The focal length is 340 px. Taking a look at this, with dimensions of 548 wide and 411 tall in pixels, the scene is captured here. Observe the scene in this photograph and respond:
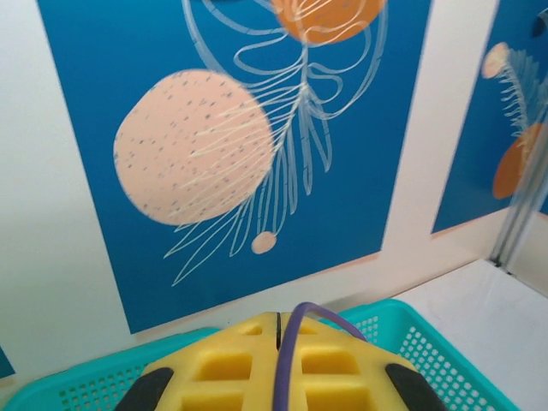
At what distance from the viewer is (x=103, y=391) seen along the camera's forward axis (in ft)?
1.360

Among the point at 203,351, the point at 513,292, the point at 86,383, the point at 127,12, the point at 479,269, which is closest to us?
the point at 203,351

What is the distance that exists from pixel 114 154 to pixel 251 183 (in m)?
0.154

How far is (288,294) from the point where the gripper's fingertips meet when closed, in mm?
451

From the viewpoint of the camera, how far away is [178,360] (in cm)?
6.7

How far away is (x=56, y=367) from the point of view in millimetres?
401

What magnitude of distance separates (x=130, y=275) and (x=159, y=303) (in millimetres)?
61

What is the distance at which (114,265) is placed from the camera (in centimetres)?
37.5

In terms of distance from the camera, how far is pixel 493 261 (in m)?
0.809

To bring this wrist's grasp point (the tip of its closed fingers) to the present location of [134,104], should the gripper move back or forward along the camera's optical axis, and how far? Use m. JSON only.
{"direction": "forward", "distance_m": 0.217}

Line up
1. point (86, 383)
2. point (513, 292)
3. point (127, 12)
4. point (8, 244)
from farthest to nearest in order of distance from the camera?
point (513, 292) > point (86, 383) > point (8, 244) > point (127, 12)

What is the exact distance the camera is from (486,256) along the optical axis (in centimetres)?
79.9

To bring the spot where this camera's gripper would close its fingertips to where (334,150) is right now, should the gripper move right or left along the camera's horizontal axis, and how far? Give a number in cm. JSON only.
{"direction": "right", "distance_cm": 7.7}

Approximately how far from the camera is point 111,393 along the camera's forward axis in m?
0.420

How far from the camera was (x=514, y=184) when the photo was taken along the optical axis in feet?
2.308

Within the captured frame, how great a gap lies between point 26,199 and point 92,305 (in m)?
0.146

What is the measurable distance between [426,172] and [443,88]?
13.4 cm

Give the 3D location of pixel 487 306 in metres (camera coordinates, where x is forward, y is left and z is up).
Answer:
(0.648, -0.414, -0.198)

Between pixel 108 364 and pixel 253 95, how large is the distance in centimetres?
36.7

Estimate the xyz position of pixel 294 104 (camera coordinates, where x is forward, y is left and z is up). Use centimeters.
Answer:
(38.5, -2.3, 11.6)

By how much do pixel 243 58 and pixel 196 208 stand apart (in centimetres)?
17.0

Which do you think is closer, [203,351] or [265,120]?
[203,351]

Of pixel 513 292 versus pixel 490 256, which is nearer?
pixel 513 292

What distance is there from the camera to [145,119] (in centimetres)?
32.1

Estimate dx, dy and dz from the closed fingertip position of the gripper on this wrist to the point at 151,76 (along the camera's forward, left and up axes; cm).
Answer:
(21.3, 11.5, 15.2)

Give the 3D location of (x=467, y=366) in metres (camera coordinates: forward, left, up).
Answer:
(0.419, -0.243, -0.204)
